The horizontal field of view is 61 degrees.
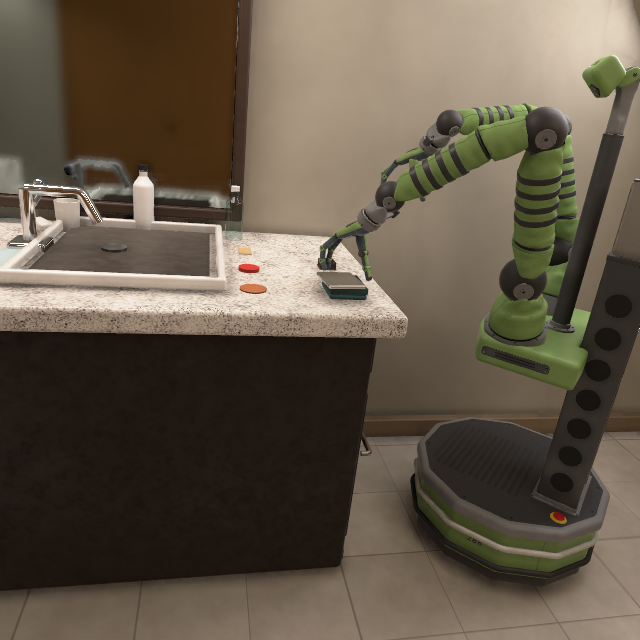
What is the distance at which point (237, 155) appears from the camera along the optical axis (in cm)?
181.8

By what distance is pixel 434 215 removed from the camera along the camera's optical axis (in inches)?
83.04

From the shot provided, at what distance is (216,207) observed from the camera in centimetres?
188.4

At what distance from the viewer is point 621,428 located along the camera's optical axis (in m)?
2.67

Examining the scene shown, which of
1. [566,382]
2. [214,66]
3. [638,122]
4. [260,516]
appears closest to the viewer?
[566,382]

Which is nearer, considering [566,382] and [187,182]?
[566,382]

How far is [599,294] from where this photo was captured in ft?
4.81

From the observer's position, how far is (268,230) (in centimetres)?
201.1

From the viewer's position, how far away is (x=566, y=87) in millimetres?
2015

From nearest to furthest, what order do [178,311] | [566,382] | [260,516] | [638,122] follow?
[178,311], [566,382], [260,516], [638,122]

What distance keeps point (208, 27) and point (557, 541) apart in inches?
73.49

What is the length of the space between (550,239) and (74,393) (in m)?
1.22

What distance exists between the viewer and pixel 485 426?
2089 millimetres

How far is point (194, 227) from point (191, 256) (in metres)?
0.32

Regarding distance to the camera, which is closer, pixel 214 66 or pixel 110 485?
pixel 110 485

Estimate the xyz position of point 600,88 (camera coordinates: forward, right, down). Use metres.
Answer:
(1.389, 0.717, -0.592)

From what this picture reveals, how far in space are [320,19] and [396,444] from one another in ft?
5.50

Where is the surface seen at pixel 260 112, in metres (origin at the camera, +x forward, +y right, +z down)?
(1.852, -0.203, -0.707)

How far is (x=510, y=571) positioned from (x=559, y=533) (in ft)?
0.63

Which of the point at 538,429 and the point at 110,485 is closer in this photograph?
the point at 110,485

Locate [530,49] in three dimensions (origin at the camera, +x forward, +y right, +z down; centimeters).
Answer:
(193.9, 75.1, -96.6)

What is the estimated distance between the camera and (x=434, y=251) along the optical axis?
7.108 feet

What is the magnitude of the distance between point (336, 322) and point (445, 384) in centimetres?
127.2
